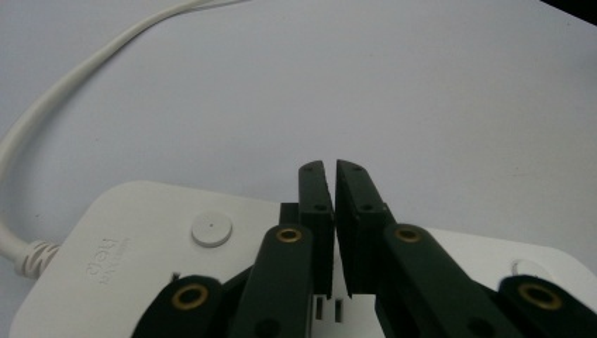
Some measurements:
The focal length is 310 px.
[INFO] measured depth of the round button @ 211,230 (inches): 4.4
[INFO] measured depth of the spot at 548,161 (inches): 8.8
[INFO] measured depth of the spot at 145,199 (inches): 4.6
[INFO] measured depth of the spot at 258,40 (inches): 11.0
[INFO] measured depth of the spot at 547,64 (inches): 13.3
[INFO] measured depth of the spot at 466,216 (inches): 7.0
